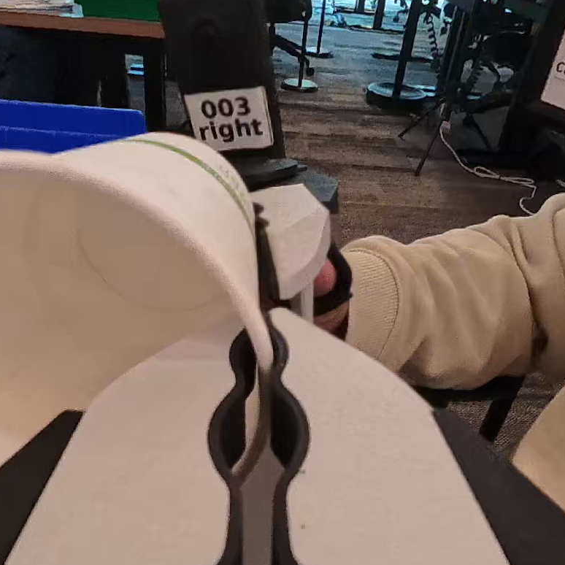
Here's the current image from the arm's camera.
camera to point (528, 167) distance pls
(Unit: m) Format: JSON
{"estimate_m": 3.14}

Let me know whether point (502, 203) is farther from the camera than 1 m. Format: JSON
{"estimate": true}

Camera distance of point (193, 133)? (Unit: m) Format: JSON
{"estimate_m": 0.30}

Need the closer of point (256, 423) and point (493, 7) to the camera. Format: JSON
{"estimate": "point (256, 423)"}

How far do you reckon point (309, 266) is from point (493, 7)? (Unit: m) Format: JSON
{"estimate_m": 3.58}

Please tell me the depth of point (309, 266) as seen from the camera. (Unit: m) Format: JSON
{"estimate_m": 0.18}

